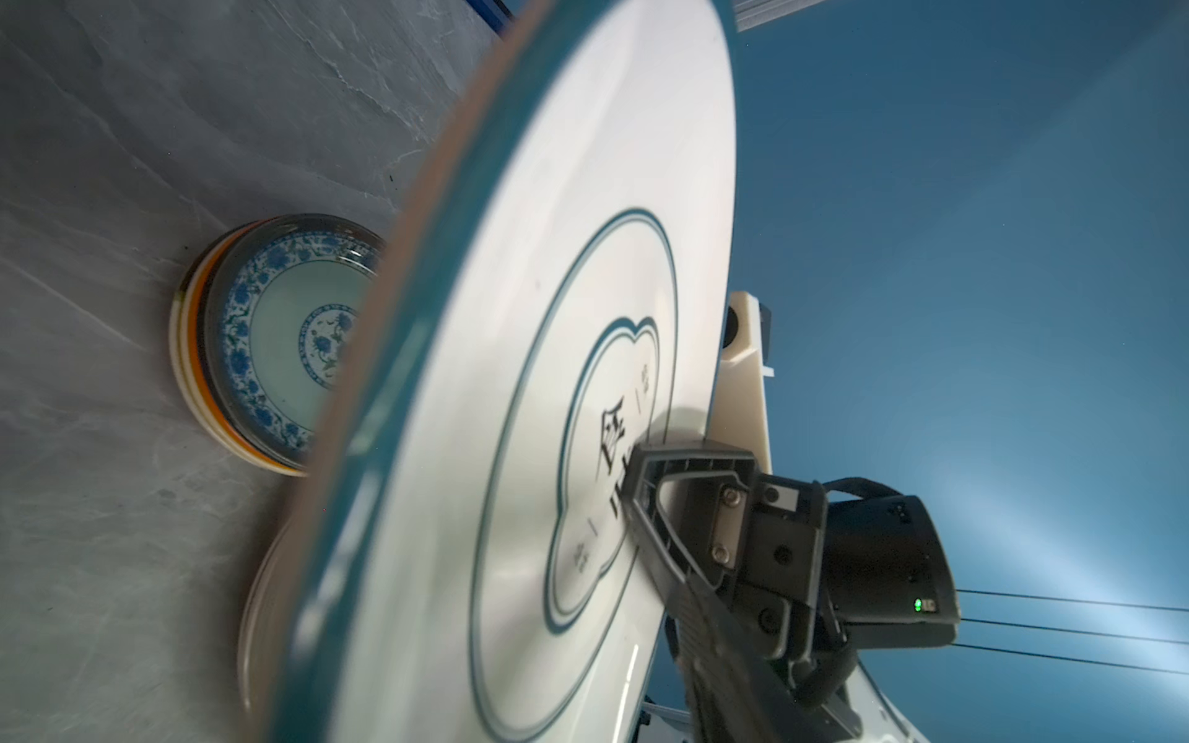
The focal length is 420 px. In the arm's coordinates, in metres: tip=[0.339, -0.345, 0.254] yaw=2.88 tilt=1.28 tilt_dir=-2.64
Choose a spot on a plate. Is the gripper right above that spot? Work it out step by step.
Plate: at (278, 303)
Going straight down, the gripper lands at: (558, 604)
Error right in the picture ≈ 0.049 m, ignoring height (the point only appears left of the landing spot because of the viewpoint)
Error up in the picture ≈ 0.121 m
Picture right, in the arm's axes = (cos(yaw), sin(yaw)) = (cos(2.88), sin(2.88)) = (-0.966, 0.259)
Picture up, in the arm's axes = (-sin(yaw), cos(yaw)) = (-0.259, -0.966)
Move = error right × picture right + error up × picture up = 0.049 × (-0.966, 0.259) + 0.121 × (-0.259, -0.966) = (-0.079, -0.104) m
Target = tip + move = (0.339, -0.345) + (-0.079, -0.104) = (0.260, -0.449) m
Distance to move = √((-0.079)² + (-0.104)²) = 0.131 m
Lined up (within 0.02 m)? 0.131 ≥ 0.02, so no
